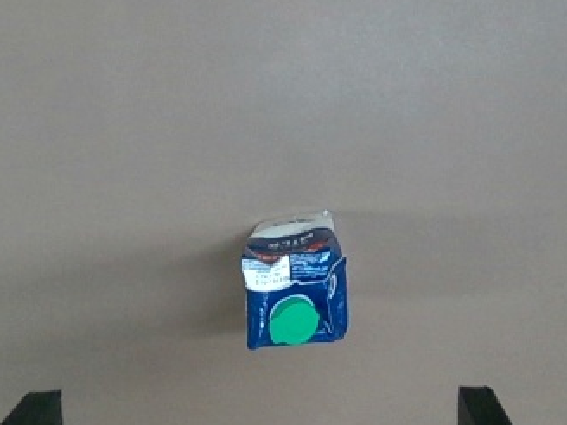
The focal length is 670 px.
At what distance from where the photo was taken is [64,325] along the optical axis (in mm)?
665

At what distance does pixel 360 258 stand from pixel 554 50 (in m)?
0.275

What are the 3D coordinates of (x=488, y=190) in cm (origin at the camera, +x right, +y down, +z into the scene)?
(19.9, -2.1, 64.5)

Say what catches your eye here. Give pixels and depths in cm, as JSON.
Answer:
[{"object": "milk", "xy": [298, 303], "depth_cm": 45.5}]

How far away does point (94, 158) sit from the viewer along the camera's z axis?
645 mm

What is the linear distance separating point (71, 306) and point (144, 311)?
70 mm

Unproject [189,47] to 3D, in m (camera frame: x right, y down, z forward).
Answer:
(-0.090, -0.158, 0.631)

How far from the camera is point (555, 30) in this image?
0.625 meters

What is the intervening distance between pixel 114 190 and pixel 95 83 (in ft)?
0.341

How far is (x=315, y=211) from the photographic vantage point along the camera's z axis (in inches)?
25.58

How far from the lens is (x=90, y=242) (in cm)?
65.5

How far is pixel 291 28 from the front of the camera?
2.059 feet

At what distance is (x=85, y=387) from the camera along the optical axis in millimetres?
672

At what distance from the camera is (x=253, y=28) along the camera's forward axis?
0.628 meters

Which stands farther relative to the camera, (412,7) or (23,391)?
(23,391)

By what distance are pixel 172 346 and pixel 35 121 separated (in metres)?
0.253
